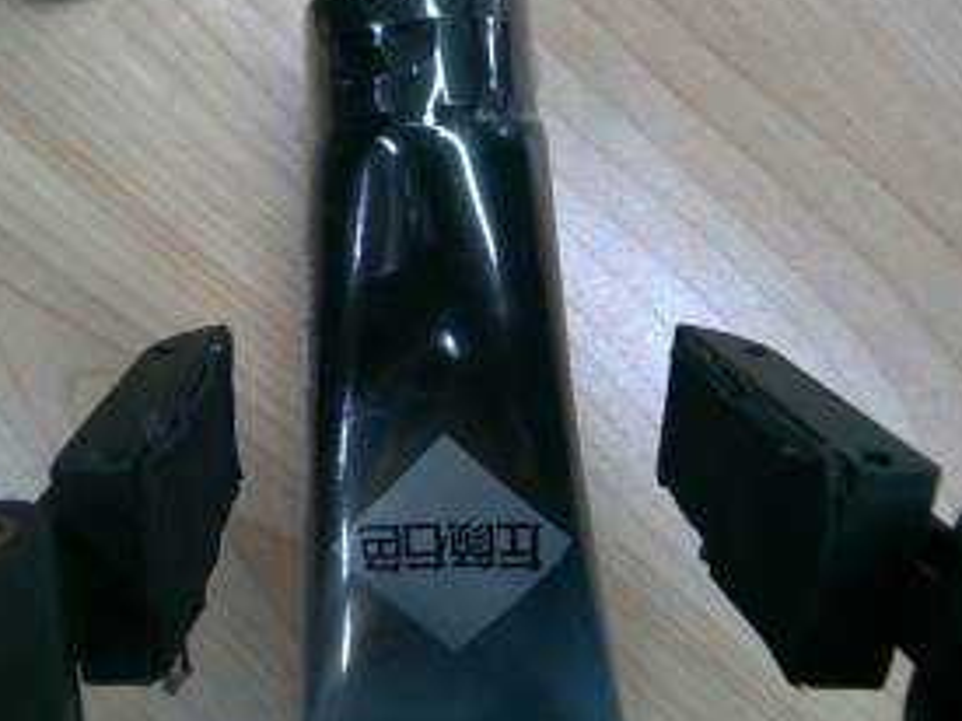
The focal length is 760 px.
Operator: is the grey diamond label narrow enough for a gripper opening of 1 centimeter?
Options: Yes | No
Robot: No
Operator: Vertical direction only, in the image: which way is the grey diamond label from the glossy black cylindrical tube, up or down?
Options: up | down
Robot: up
